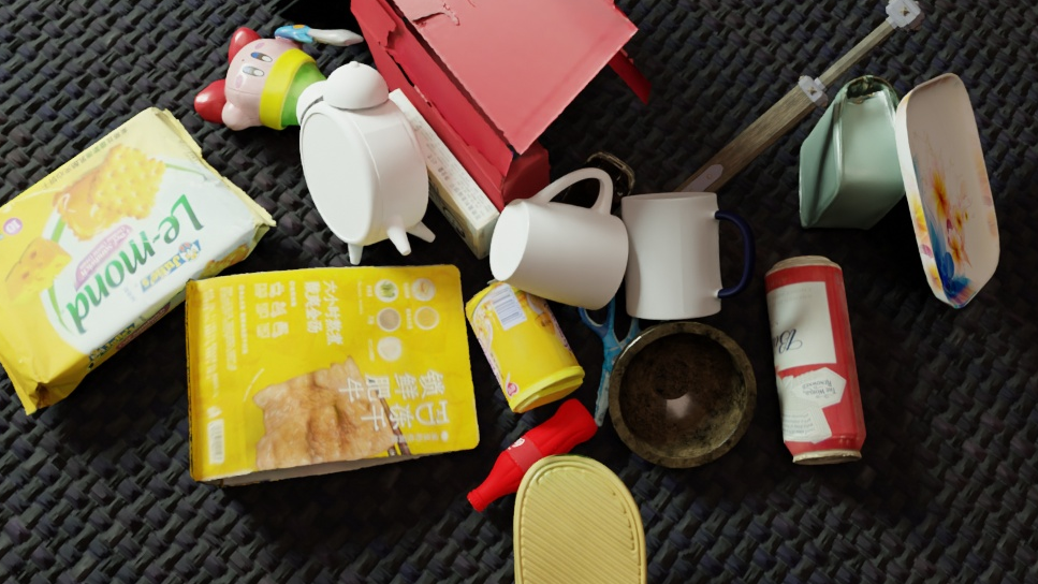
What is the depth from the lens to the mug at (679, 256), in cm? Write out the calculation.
Opposite edges: (628, 256), (753, 256)
Actual size across the view ≈ 10.3 cm
Size in pixels = 753 − 628 = 125 px
Focal length ≈ 980 px
Distance from the camera = focal length × actual size / size in pixels = 980 × 10.3 / 125 = 80.8 cm
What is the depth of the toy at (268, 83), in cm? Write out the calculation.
Opposite edges: (194, 109), (362, 37)
Actual size across the view ≈ 16.7 cm
Size in pixels = √((362 − 194)² + (109 − 37)²) = 183 px
Distance from the camera = focal length × actual size / size in pixels = 980 × 16.7 / 183 = 89.4 cm
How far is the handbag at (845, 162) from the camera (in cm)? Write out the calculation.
Opposite edges: (859, 76), (858, 229)
Actual size across the view ≈ 13.5 cm
Size in pixels = √((859 − 858)² + (229 − 76)²) = 153 px
Distance from the camera = focal length × actual size / size in pixels = 980 × 13.5 / 153 = 86.5 cm
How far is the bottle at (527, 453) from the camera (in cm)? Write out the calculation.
Opposite edges: (471, 505), (588, 411)
Actual size across the view ≈ 12.3 cm
Size in pixels = √((588 − 471)² + (505 − 411)²) = 150 px
Distance from the camera = focal length × actual size / size in pixels = 980 × 12.3 / 150 = 80.4 cm
